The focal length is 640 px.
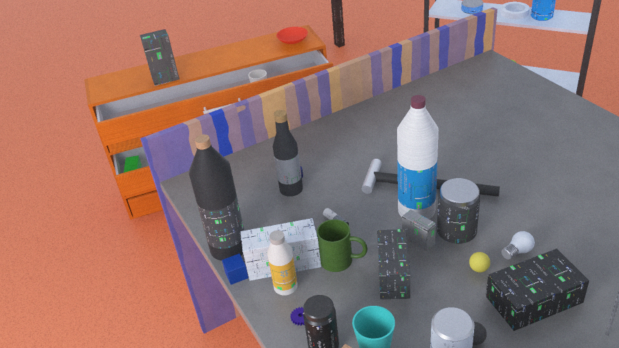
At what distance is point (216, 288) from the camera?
6.600 ft

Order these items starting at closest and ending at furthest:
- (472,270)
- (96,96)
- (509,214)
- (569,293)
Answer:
(569,293) < (472,270) < (509,214) < (96,96)

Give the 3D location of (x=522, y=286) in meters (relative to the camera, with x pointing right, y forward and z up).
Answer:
(0.410, 1.223, -0.216)

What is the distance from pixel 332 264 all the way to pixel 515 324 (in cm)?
39.0

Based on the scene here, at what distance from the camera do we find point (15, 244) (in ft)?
8.282

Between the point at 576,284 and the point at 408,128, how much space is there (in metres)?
0.448

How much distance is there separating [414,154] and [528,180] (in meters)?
0.375

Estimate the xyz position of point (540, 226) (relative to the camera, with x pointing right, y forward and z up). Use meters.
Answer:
(0.522, 1.434, -0.119)

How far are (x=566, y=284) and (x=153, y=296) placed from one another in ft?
4.848

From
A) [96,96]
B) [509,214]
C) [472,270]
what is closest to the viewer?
[472,270]

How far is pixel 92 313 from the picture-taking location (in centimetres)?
220.5

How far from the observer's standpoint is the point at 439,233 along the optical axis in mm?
1428

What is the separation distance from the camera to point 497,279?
1.240 m

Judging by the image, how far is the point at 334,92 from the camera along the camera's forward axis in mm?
1840

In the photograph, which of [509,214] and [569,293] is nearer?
[569,293]

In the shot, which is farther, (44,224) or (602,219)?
(44,224)

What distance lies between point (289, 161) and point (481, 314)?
0.566 meters

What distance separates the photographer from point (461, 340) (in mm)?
1095

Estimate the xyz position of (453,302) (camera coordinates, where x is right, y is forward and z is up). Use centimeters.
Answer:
(29.3, 129.1, -26.2)

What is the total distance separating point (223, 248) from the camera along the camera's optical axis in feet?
4.656

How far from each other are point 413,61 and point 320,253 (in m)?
0.814

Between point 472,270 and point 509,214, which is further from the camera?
point 509,214

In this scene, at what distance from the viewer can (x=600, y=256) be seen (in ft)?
4.427
